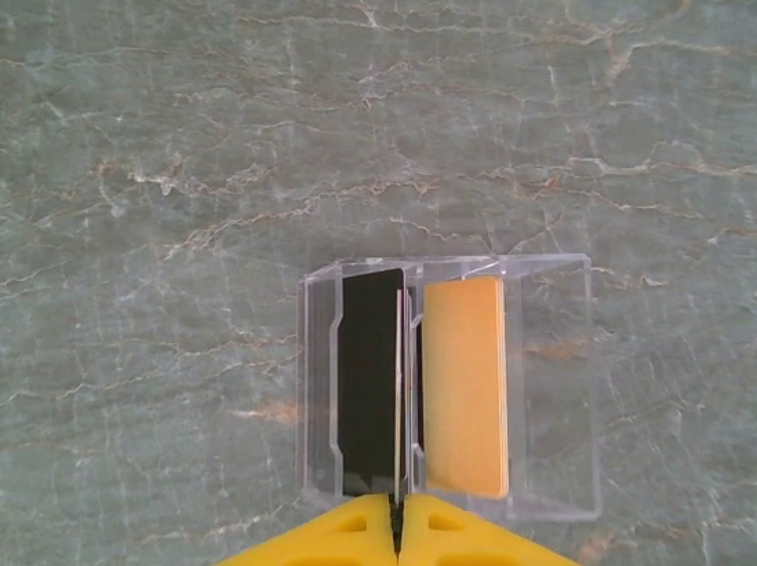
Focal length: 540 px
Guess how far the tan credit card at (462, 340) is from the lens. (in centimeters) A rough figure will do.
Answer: 22 centimeters.
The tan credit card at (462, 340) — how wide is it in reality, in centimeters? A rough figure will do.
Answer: 3 centimeters.
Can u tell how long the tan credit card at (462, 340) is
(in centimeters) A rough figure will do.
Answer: 8 centimeters.
